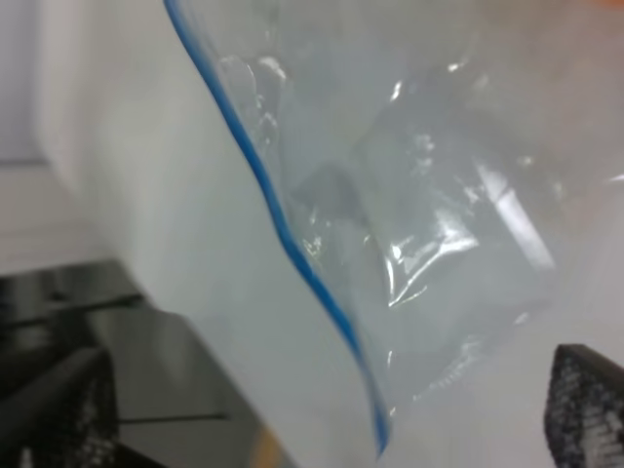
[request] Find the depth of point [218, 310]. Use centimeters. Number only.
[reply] 42.3
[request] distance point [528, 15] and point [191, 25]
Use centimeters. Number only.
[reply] 25.0
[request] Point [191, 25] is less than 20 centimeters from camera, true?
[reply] No.
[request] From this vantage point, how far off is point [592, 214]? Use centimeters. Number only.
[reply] 20.7
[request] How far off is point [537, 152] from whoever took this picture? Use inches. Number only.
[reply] 8.6
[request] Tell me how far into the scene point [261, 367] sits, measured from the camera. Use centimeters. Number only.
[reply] 39.1
